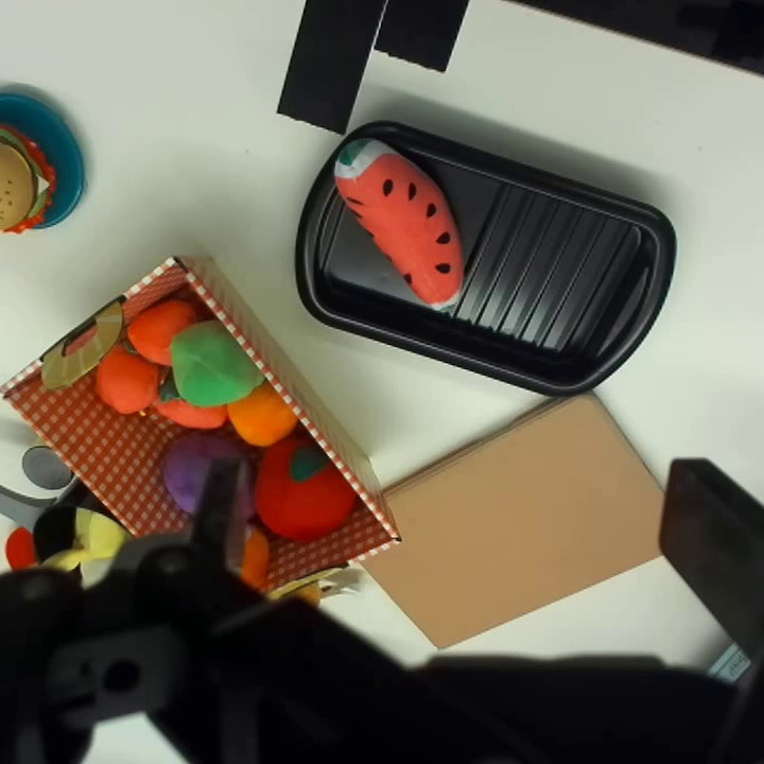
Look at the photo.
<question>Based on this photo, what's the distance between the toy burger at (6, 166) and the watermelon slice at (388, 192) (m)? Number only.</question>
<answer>0.258</answer>
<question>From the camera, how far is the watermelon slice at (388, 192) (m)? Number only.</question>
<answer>0.493</answer>
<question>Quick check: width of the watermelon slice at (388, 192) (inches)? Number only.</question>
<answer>2.1</answer>
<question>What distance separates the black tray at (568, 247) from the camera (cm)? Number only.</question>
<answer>55.0</answer>
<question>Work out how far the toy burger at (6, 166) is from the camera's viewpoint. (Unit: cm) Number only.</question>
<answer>52.7</answer>
